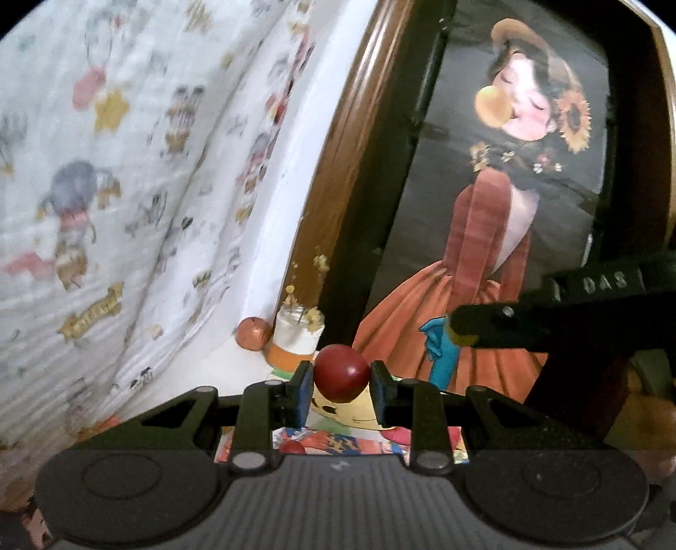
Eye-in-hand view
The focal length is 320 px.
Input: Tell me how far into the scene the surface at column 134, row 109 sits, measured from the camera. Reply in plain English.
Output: It's about 154mm away.
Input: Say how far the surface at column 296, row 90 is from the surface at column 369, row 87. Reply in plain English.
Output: I get 149mm.
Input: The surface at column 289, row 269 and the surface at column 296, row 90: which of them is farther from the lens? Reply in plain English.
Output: The surface at column 289, row 269 is further away.
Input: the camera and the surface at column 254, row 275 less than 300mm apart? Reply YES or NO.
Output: NO.
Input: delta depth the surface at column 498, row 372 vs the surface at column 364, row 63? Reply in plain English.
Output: Something like 317mm.
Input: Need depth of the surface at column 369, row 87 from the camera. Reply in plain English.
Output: Maybe 516mm.
